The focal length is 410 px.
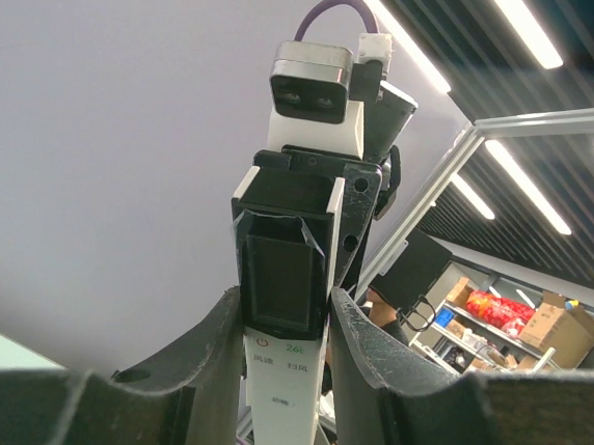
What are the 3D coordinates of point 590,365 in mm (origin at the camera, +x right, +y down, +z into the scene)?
(2748, 1343, 3752)

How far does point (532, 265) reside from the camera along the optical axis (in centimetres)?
471.3

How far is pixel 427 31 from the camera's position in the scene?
266.0 centimetres

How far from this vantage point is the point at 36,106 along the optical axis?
0.686 metres

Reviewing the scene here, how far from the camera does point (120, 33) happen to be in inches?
27.75

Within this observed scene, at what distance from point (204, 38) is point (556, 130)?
2.240 ft

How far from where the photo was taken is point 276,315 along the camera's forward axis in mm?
133

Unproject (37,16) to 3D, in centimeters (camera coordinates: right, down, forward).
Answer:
(-42.5, -33.8, 66.4)

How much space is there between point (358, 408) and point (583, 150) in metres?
3.253

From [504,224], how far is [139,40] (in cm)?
439.2

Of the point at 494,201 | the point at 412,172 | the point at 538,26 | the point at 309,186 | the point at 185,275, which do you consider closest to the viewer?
the point at 309,186

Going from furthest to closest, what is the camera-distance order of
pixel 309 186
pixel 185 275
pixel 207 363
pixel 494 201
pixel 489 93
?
1. pixel 494 201
2. pixel 489 93
3. pixel 185 275
4. pixel 309 186
5. pixel 207 363

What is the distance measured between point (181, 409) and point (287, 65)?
19.3cm

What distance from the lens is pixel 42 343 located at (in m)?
0.755

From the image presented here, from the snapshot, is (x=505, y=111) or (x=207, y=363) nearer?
(x=207, y=363)

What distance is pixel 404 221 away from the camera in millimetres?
928

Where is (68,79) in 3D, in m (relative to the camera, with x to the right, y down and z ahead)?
(-0.393, -0.246, 0.693)

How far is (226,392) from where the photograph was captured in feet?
0.328

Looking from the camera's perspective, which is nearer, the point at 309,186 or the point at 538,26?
the point at 309,186

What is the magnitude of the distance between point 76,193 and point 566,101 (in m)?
2.673

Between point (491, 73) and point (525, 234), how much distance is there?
2251 mm

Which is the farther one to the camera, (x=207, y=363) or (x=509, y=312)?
(x=509, y=312)

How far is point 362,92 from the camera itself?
0.777 feet
